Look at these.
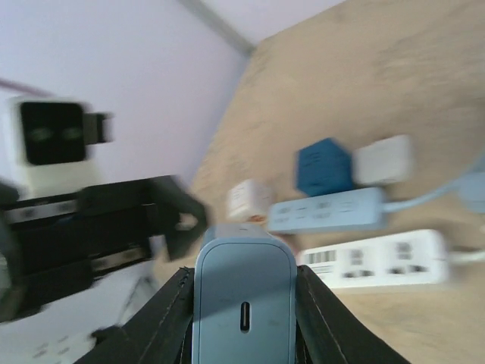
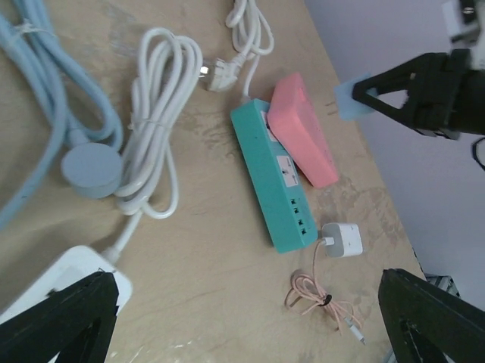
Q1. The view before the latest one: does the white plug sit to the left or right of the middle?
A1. Right.

